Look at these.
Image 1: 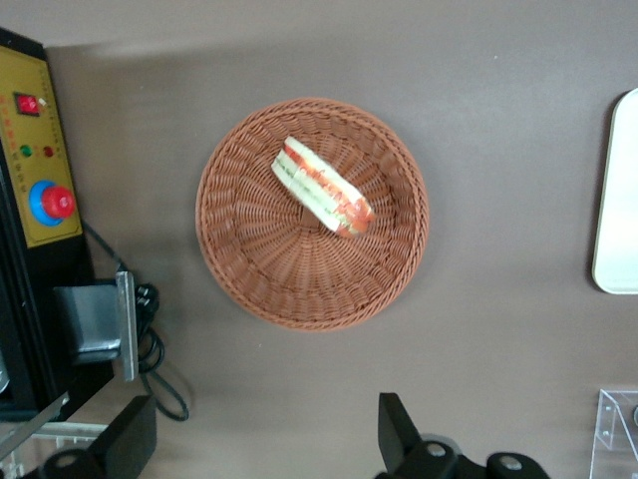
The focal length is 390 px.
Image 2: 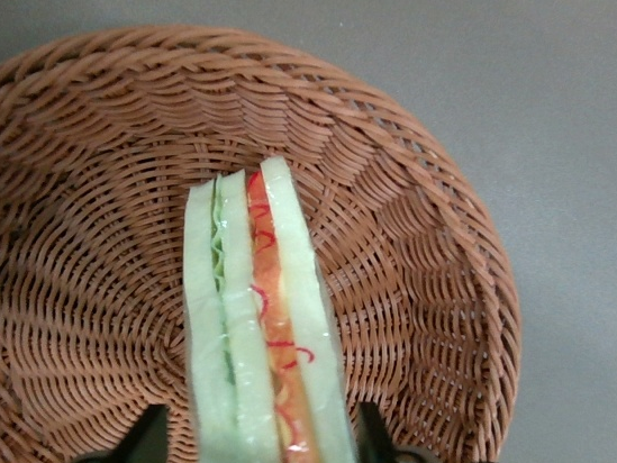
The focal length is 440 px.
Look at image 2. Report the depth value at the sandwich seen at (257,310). Approximately 15.3 cm.
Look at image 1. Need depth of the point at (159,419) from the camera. Estimated at 62.8 cm.
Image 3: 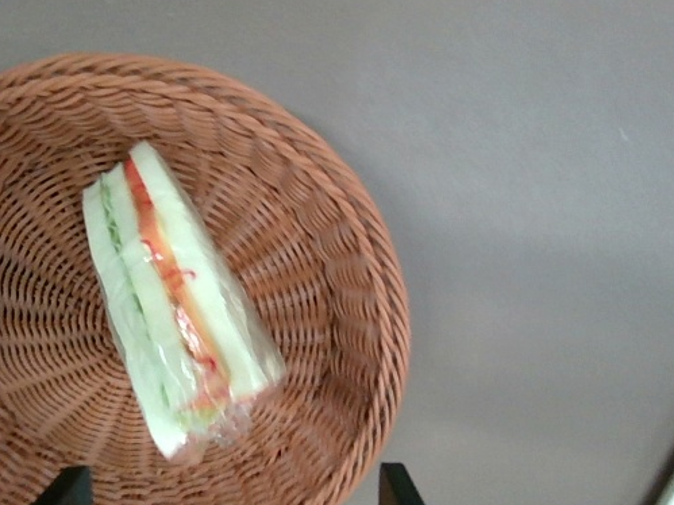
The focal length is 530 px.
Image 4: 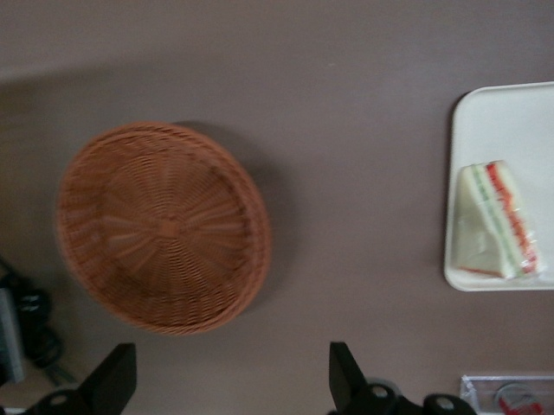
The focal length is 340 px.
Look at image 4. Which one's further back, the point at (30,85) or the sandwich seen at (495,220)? The point at (30,85) is farther.
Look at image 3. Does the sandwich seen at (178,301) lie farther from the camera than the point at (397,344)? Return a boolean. false
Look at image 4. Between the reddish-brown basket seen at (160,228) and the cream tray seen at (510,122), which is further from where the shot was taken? Probably the reddish-brown basket.
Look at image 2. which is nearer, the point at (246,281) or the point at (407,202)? Looks like the point at (246,281).
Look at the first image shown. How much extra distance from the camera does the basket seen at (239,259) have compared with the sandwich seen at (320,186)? That's about 10.9 cm.
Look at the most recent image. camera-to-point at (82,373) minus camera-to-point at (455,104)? That's about 18.1 cm.
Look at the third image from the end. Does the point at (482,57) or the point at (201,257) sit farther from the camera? My answer is the point at (482,57).
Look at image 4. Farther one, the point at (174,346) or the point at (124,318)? It's the point at (174,346).
